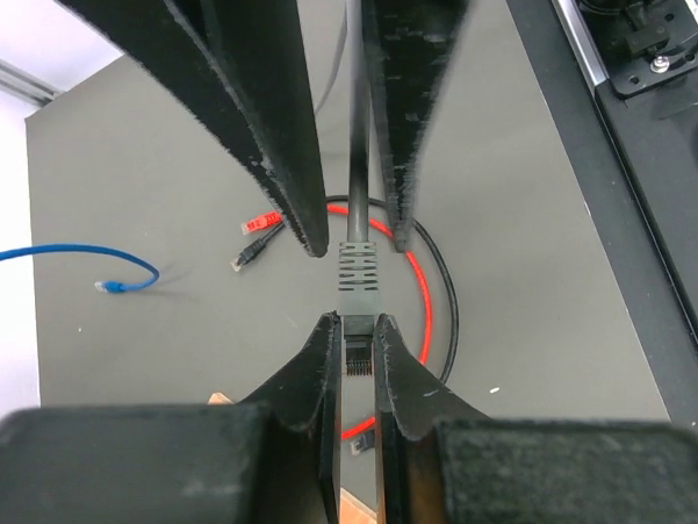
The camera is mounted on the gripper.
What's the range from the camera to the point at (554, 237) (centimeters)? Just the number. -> 38.5
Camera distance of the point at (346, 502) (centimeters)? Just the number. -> 40.9
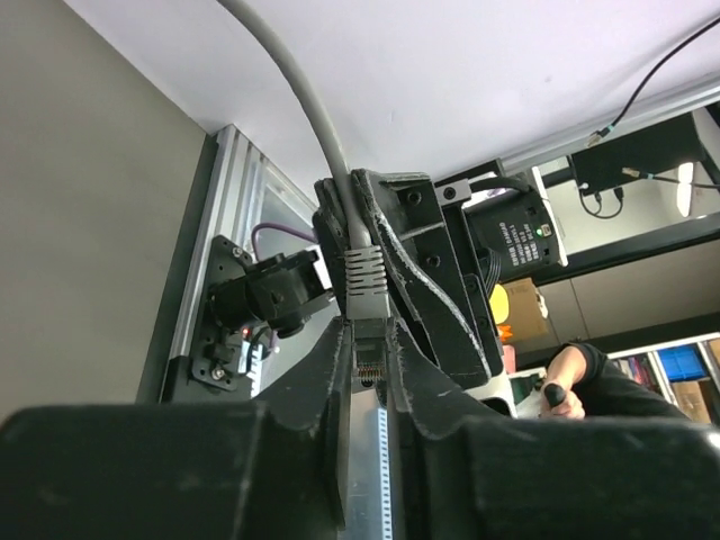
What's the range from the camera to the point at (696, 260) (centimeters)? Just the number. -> 373.1
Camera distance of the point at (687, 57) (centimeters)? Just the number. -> 61.6
